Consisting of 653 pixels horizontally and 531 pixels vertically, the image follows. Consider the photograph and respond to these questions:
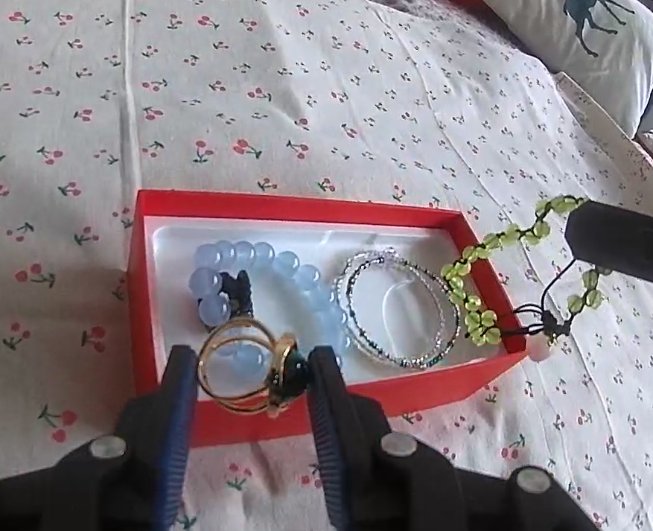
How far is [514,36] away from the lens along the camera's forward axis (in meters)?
0.760

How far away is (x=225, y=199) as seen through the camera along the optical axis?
0.191 metres

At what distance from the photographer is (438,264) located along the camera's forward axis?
249mm

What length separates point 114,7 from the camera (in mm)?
297

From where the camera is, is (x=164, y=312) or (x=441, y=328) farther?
(x=441, y=328)

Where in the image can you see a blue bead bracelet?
(307,282)

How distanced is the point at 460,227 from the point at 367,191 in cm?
7.6

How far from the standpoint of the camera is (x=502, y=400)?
0.834 feet

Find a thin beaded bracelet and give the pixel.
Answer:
(400,307)

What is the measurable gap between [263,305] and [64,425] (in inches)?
3.76

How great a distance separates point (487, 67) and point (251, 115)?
37.0cm

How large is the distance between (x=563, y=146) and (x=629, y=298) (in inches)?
9.32

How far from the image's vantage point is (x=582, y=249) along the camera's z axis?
125 mm

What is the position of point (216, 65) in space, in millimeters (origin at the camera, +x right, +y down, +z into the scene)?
(-82, -156, 325)

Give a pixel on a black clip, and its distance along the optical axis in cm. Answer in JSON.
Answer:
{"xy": [240, 293], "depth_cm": 16.9}

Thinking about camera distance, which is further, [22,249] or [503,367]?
[503,367]

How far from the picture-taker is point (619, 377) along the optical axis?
1.053 ft

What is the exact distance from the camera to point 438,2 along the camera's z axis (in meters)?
0.740

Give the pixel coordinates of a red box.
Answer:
(202, 434)

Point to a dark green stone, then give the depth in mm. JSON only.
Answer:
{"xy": [290, 371], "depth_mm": 118}

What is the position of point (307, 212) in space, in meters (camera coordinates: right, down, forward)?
(-0.009, -0.025, 0.215)

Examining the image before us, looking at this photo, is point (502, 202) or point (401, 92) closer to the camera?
point (502, 202)
